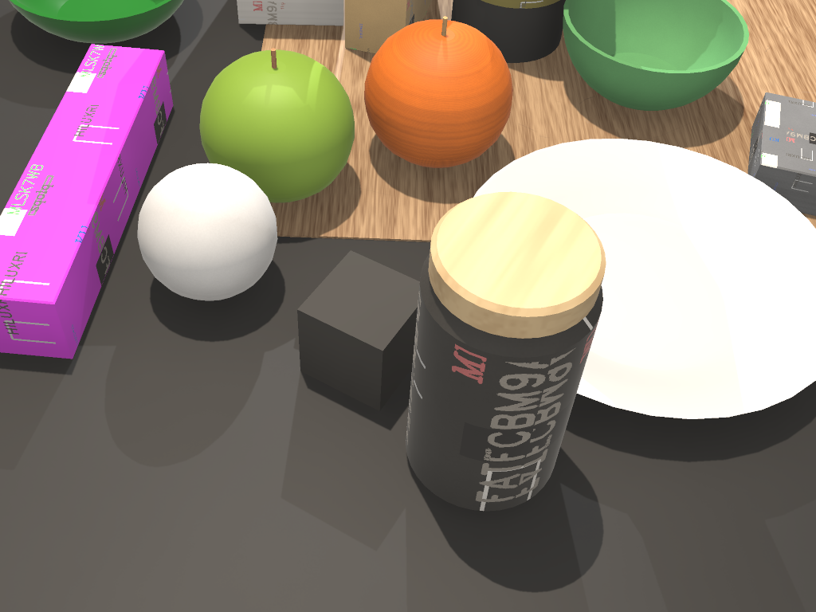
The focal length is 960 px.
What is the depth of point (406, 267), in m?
0.504
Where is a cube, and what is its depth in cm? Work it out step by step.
Position in the image: (359, 329)
Edges: (330, 386), (390, 269)
Apparent size = sqrt((390 - 330)^2 + (386 - 269)^2) = 131 px
True size ≈ 6.1 cm
Depth = focal length * true size / apparent size = 960 * 6.1 / 131 = 44.7 cm
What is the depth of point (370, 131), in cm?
57.7
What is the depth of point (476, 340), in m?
0.328
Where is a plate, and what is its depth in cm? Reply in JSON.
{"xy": [684, 276], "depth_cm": 50.3}
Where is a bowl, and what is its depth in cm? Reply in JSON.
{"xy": [653, 46], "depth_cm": 63.7}
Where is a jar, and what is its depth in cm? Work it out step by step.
Position in the image: (500, 346)
Edges: (415, 344), (586, 359)
Apparent size = sqrt((586 - 415)^2 + (359 - 344)^2) = 172 px
True size ≈ 6.3 cm
Depth = focal length * true size / apparent size = 960 * 6.3 / 172 = 35.2 cm
